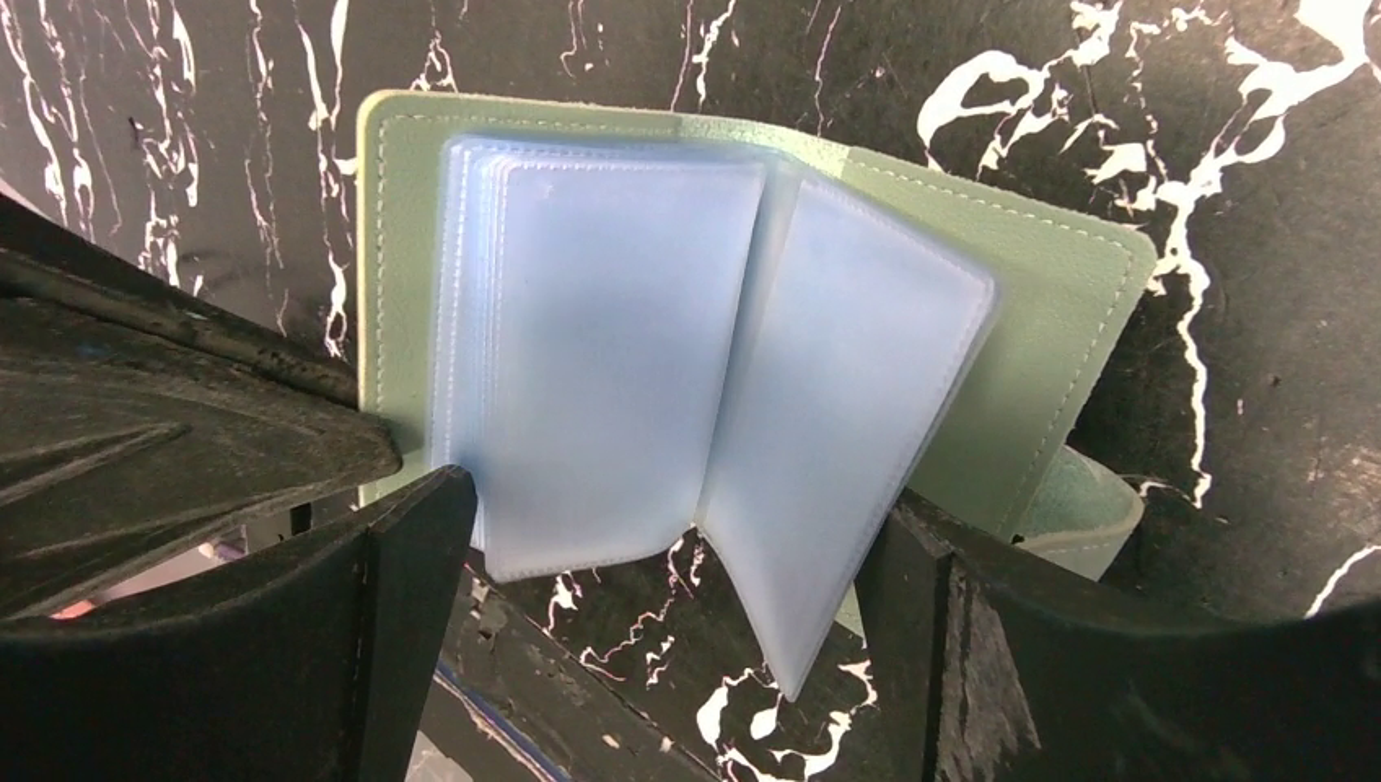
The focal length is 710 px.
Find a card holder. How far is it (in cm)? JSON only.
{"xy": [596, 235], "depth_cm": 12.2}
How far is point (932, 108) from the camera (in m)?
0.133
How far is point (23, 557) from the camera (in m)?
0.116
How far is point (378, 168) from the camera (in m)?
0.109
